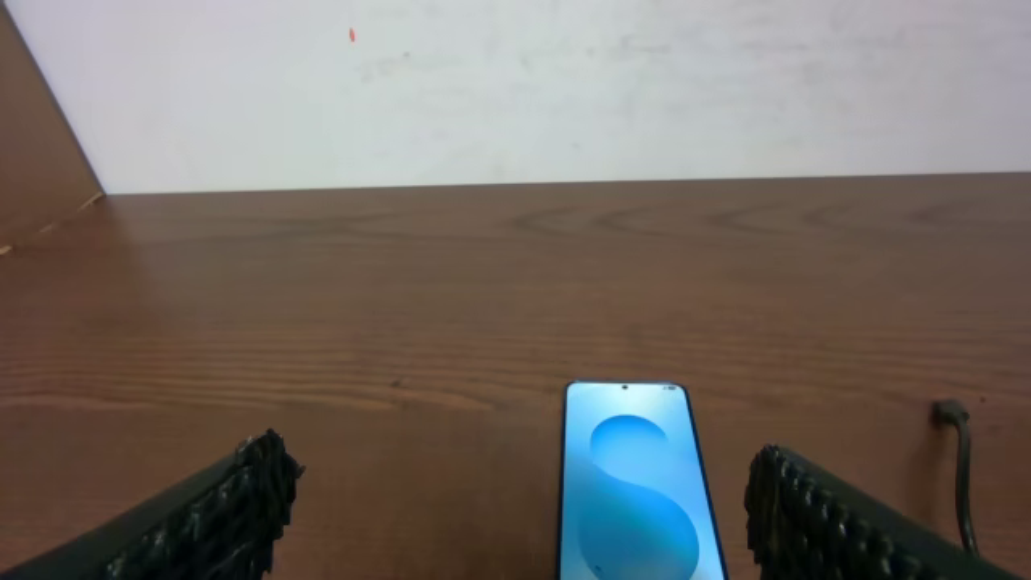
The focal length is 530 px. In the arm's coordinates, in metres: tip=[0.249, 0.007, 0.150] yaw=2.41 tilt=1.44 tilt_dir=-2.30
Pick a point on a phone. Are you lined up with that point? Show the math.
Phone: at (635, 480)
Going straight down, the gripper lands: below the picture
Offset right in the picture: about 0.054 m
Offset up in the picture: about 0.110 m
Picture right, in the arm's axes = (cos(yaw), sin(yaw)) = (cos(2.41), sin(2.41)) = (-0.744, 0.668)
Picture up, in the arm's axes = (-sin(yaw), cos(yaw)) = (-0.668, -0.744)
Move = offset right * picture right + offset up * picture up = 0.054 * (-0.744, 0.668) + 0.110 * (-0.668, -0.744) = (-0.114, -0.046) m
Goal = tip + move = (0.249, 0.007) + (-0.114, -0.046) = (0.135, -0.039) m
Distance to move = sqrt((-0.114)^2 + (-0.046)^2) = 0.123 m
Lined up (within 0.02 m)? 0.123 >= 0.02, so no
